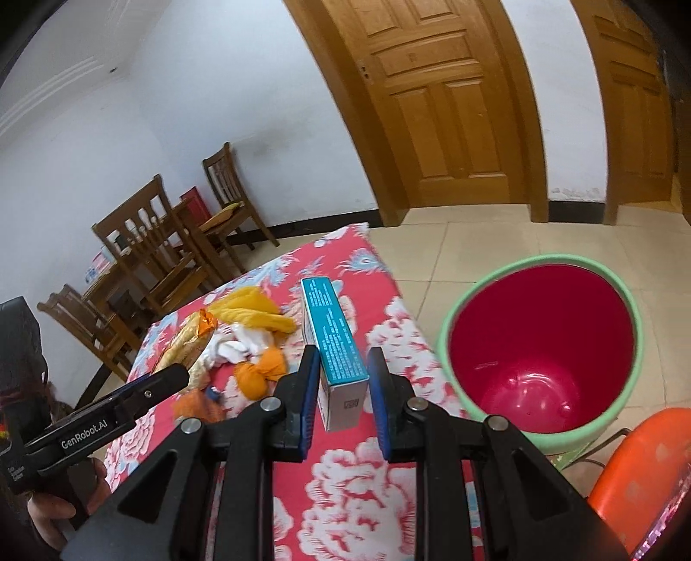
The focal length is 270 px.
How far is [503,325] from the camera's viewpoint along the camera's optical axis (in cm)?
34.4

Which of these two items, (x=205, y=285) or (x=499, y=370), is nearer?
(x=499, y=370)

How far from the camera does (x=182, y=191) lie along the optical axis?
2.307 meters

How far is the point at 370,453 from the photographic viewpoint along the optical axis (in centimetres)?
18.4

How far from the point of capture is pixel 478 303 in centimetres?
31.8

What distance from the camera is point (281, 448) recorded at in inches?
2.58

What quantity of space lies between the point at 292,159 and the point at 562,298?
5.514 feet

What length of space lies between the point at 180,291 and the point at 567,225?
6.565ft

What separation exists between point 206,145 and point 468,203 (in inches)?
79.94

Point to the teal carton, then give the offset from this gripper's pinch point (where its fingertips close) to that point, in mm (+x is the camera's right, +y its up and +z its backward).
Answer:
[335,350], offset (-5, 6, 5)

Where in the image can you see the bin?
[605,425]

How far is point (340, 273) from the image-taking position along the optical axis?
399 mm

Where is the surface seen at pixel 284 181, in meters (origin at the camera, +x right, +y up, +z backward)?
(-0.410, 0.739, -1.736)

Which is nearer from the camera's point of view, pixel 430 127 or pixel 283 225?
pixel 430 127

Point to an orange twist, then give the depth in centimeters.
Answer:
[261, 371], 27.9 centimeters

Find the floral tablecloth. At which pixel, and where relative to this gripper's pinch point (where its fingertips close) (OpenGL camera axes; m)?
[359, 488], offset (0.011, -0.121, -0.033)

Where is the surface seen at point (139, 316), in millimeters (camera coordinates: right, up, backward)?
(-1221, -180, -1245)

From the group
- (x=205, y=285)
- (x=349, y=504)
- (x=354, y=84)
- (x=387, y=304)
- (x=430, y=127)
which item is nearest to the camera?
(x=349, y=504)

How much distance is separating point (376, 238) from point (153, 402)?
152.3 cm

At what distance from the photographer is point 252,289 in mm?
316

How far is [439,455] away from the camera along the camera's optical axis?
5.5cm
